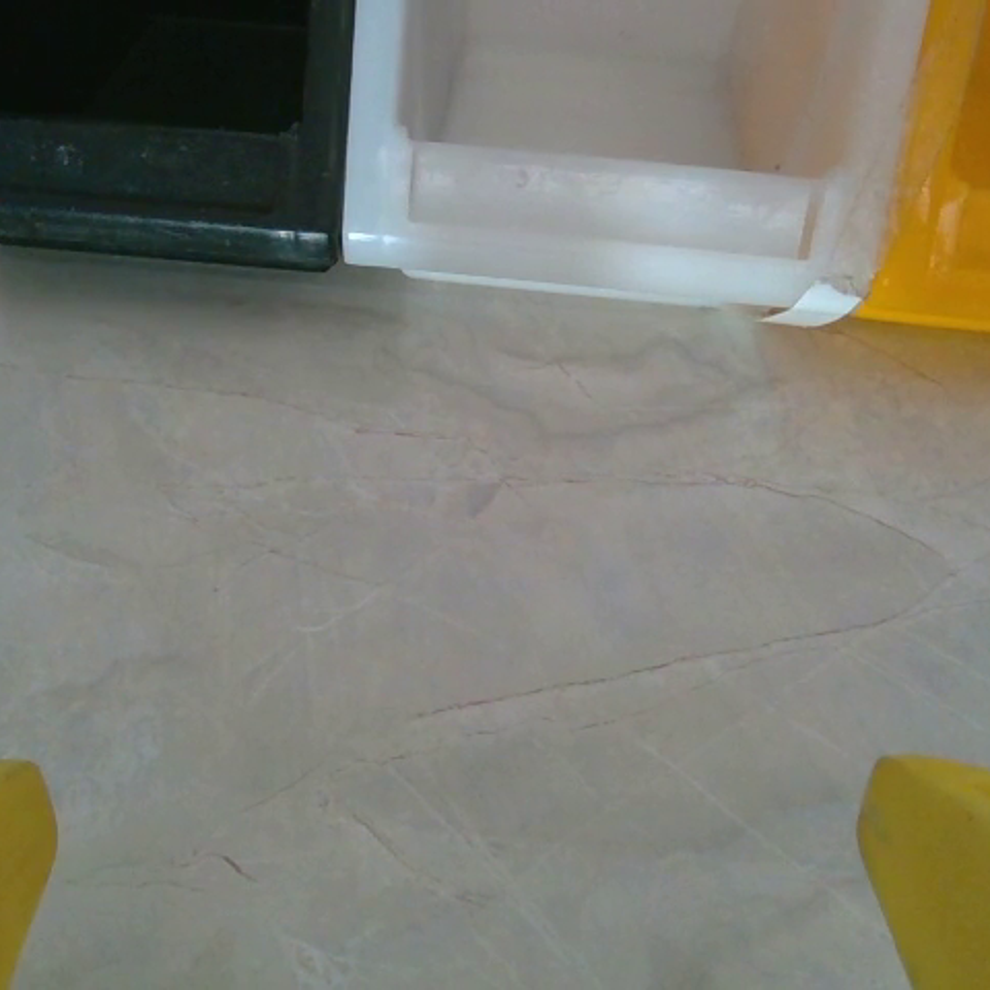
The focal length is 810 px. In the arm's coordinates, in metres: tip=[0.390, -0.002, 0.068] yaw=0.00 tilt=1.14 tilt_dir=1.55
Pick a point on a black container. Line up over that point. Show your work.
Black container: pixel (168, 128)
Going straight down, the gripper lands at: (441, 908)
Error right in the picture ≈ -0.064 m
Error up in the picture ≈ 0.152 m
Picture right, in the arm's axes = (cos(yaw), sin(yaw)) = (cos(0.00), sin(0.00)) = (1.000, 0.000)
Picture up, in the arm's axes = (-sin(yaw), cos(yaw)) = (0.000, 1.000)
Move = error right × picture right + error up × picture up = -0.064 × (1.000, 0.000) + 0.152 × (0.000, 1.000) = (-0.064, 0.152) m
Goal = tip + move = (0.390, -0.002) + (-0.064, 0.152) = (0.326, 0.150) m
Distance to move = √((-0.064)² + 0.152²) = 0.165 m
Lined up to begin with (within 0.02 m)? 0.165 ≥ 0.02, so no
